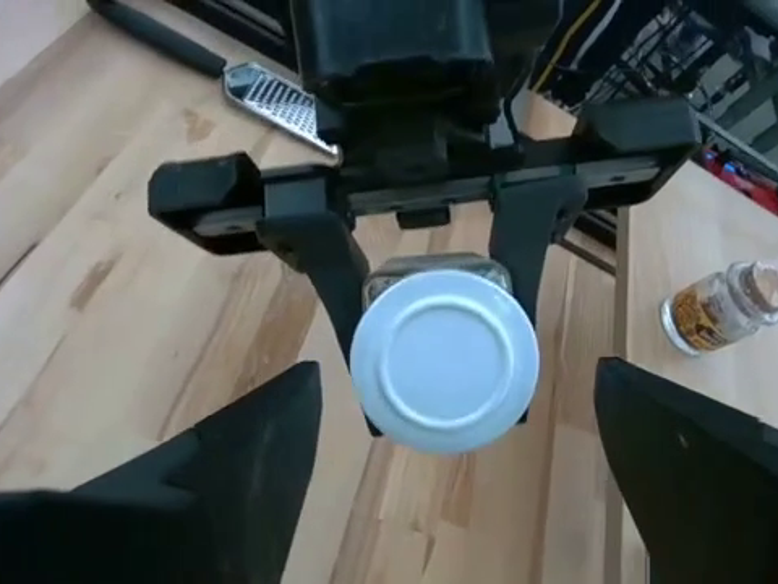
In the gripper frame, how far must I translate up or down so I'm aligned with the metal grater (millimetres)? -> Up 60 millimeters.
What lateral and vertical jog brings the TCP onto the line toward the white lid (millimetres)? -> Left 4 millimeters; up 2 millimeters.
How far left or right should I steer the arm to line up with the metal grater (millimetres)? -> Left 147 millimeters.
